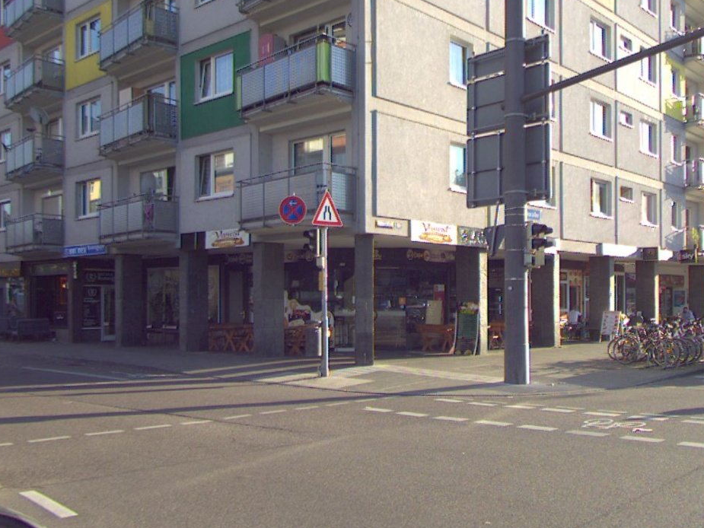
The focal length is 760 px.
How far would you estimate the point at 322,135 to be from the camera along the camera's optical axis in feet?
65.3

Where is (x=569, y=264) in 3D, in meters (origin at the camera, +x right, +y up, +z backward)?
(8.86, -0.04, -30.83)

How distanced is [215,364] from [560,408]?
10299 millimetres

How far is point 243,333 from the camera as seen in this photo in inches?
967

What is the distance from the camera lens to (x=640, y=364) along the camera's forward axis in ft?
59.7

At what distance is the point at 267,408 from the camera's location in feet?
37.7

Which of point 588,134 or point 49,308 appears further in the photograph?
point 49,308

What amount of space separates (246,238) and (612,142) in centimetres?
1484

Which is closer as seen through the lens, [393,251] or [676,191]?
[393,251]

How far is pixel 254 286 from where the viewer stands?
2083 centimetres

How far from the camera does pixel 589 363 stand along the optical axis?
18722 millimetres

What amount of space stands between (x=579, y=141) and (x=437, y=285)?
22.6 ft

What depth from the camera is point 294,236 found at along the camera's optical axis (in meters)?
19.9

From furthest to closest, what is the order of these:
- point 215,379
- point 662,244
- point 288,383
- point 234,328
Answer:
1. point 662,244
2. point 234,328
3. point 215,379
4. point 288,383

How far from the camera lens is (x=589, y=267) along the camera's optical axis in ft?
104

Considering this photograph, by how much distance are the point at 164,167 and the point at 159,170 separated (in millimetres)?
499

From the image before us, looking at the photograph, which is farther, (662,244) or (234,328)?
(662,244)

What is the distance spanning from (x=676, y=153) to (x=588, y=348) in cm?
1422

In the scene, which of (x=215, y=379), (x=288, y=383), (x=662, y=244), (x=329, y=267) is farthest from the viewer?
(x=662, y=244)

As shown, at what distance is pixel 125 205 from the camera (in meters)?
23.4

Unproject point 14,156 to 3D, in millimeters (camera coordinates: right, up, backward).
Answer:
(-13054, 3987, -29268)

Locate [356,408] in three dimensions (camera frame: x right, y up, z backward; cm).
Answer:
(6, -216, -1164)

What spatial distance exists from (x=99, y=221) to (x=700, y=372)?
18.4 m
